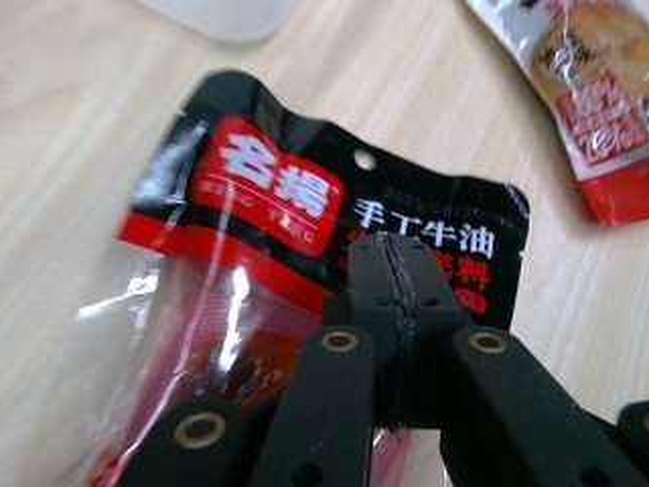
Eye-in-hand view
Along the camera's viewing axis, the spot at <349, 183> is 0.141m out.
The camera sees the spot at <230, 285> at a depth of 0.120m.
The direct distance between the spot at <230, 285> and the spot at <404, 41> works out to 0.121m.
